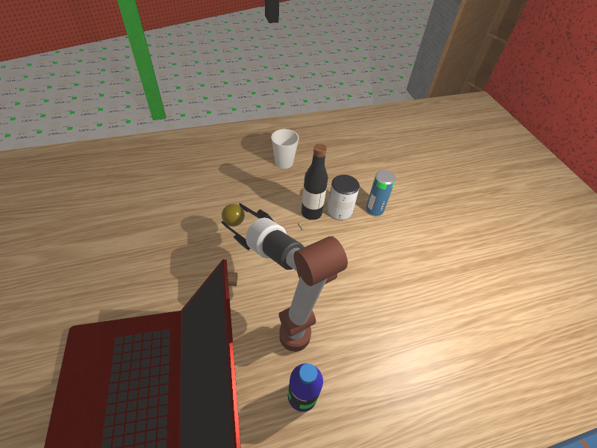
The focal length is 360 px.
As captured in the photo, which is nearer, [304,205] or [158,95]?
[304,205]

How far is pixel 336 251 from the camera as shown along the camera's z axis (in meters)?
0.488

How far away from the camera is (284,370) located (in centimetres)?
75.2

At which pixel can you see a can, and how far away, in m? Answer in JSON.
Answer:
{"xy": [380, 193], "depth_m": 0.959}

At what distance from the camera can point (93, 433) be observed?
2.141 ft

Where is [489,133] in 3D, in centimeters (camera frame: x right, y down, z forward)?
(69.2, -32.9, 131.8)

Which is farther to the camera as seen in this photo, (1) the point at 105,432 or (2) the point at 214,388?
(1) the point at 105,432

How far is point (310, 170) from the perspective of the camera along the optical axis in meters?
0.896

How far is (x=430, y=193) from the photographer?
43.56 inches

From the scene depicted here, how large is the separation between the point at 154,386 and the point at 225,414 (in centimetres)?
24.3

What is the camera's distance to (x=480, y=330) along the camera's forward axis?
0.834 metres

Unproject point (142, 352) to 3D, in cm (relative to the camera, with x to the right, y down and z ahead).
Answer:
(-32.2, 26.4, 74.7)

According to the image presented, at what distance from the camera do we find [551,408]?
0.737 meters

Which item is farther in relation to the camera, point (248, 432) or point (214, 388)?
point (248, 432)

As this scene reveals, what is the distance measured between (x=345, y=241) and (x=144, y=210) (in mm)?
555

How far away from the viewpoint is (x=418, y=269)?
3.044 ft

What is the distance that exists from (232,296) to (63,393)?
366 mm

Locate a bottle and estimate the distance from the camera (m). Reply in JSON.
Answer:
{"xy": [304, 387], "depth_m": 0.617}

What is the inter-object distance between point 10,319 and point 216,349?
0.516 meters

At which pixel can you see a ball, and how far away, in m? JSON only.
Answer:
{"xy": [233, 215], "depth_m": 0.872}
